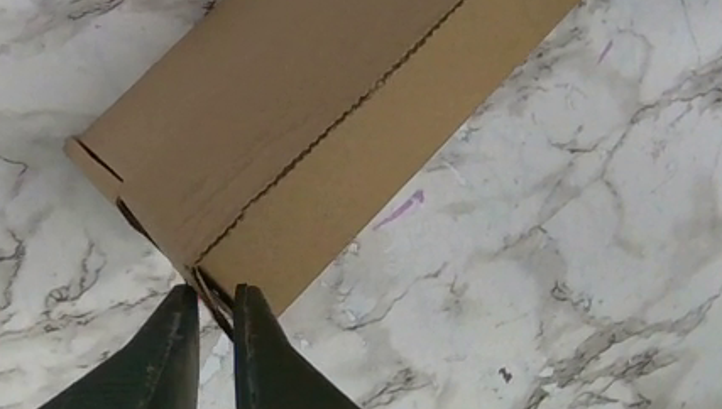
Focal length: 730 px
Roughly how far is the spot at (594, 130) from the spot at (95, 316) in the actual scene? (Unit: centimetres) Answer: 23.7
With the spot at (276, 391) as zero, what's the depth of the spot at (95, 316)? (Unit: centimetres) Answer: 16.3
is the spot at (594, 130) further away than 30 centimeters from cam Answer: Yes
Give the depth of the spot at (465, 237) relative to the camera. (Unit: centimetres) Answer: 33.0
Please determine whether the spot at (445, 333) is closer to the camera than the spot at (668, 274). Answer: Yes
